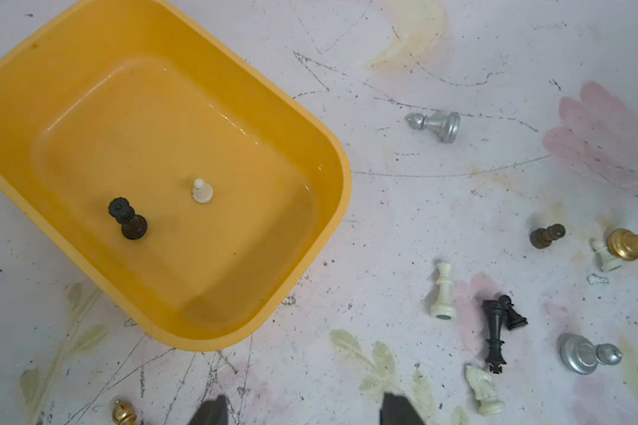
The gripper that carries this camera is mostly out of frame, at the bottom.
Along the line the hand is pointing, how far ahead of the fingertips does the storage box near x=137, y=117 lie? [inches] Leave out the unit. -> 10.3
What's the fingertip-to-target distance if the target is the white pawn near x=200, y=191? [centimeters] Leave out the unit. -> 23.3
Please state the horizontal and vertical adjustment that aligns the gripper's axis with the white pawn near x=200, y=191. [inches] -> left 3.2 / down 1.9
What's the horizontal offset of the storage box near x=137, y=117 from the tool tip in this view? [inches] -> left 5.5
